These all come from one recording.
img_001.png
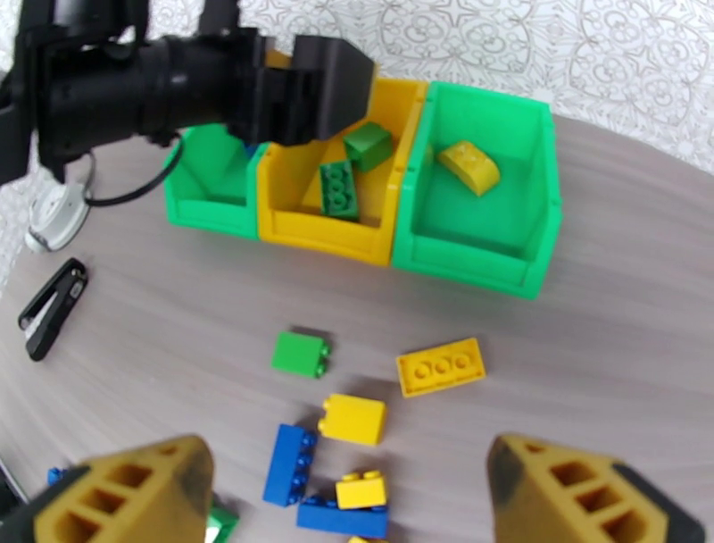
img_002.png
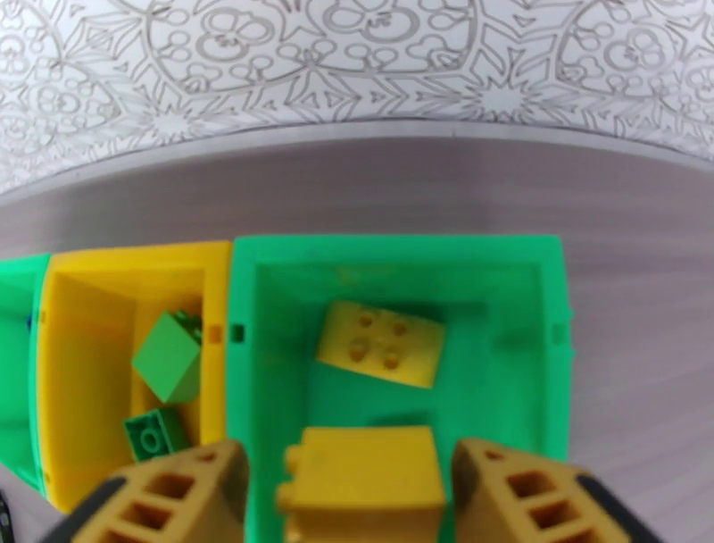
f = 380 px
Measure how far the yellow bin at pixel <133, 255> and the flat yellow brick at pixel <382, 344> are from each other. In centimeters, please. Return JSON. {"answer_cm": 11.9}
